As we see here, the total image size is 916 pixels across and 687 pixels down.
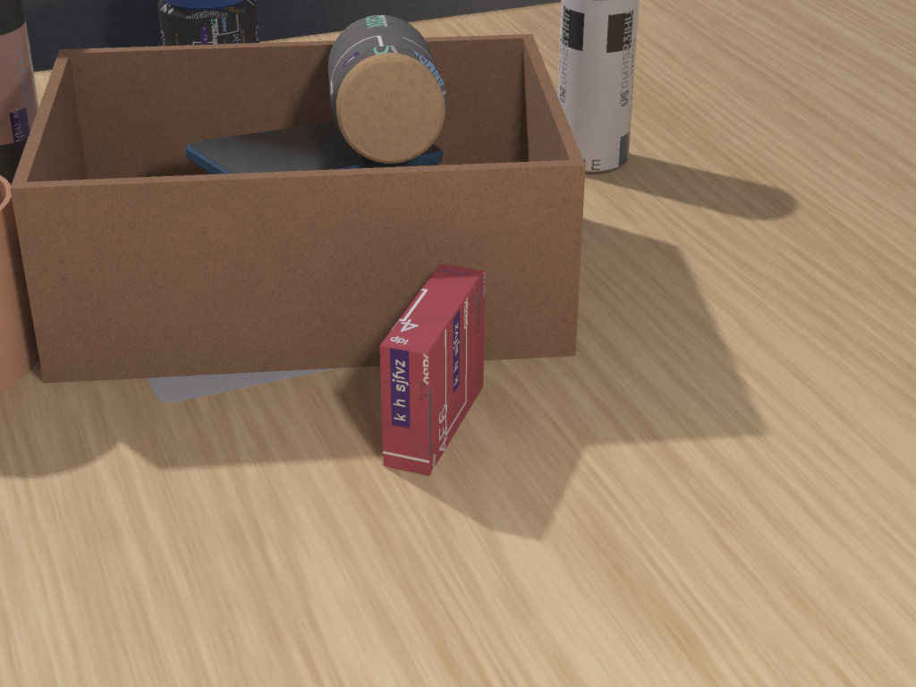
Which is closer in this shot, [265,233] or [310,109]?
[265,233]

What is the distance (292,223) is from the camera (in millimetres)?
794

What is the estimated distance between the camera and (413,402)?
73.7 cm

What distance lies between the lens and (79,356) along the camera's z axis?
824 mm

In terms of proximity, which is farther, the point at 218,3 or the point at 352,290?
the point at 218,3

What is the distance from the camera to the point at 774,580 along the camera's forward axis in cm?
69.1

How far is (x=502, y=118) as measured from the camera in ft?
3.225

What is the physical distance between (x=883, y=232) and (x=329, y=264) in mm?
396

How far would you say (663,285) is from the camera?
0.926 metres

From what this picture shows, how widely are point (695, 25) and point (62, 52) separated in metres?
0.612

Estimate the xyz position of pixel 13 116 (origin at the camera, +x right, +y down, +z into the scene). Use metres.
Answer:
(-0.299, -0.153, 1.002)

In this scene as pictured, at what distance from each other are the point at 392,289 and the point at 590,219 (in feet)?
0.746

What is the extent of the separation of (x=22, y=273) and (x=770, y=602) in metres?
0.437

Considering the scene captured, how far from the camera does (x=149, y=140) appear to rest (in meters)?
0.967

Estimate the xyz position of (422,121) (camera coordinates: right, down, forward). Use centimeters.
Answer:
(-2.0, -12.4, 83.2)

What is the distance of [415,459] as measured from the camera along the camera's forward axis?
2.478 feet

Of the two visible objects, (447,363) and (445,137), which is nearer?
(447,363)
